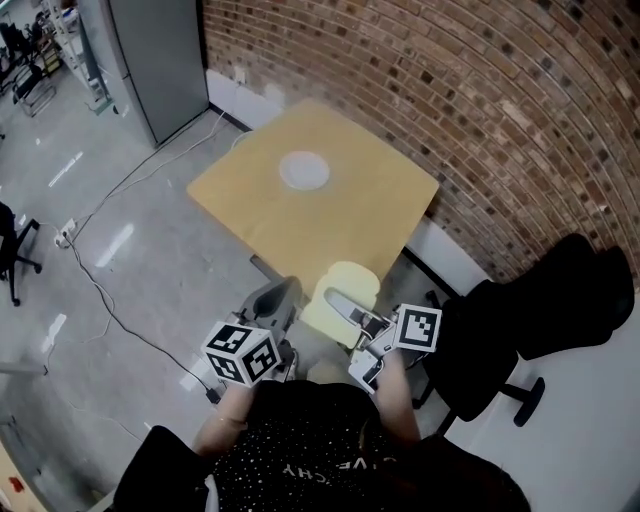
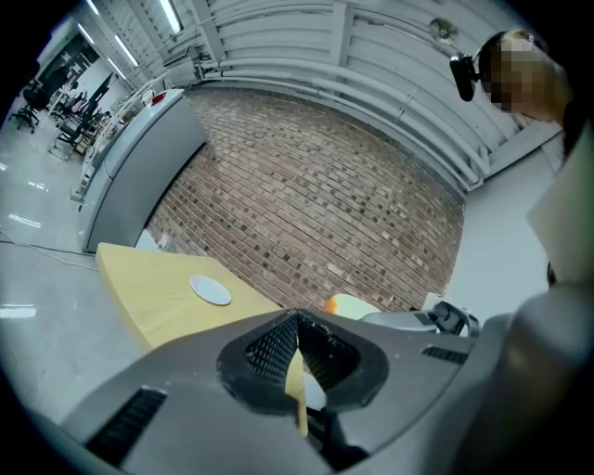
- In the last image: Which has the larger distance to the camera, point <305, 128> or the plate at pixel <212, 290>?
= point <305, 128>
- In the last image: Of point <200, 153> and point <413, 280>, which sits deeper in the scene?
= point <200, 153>
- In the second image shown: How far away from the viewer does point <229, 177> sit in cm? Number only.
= 109
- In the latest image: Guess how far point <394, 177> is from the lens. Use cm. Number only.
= 104
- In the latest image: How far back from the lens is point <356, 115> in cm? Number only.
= 119
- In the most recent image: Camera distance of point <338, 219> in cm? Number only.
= 99
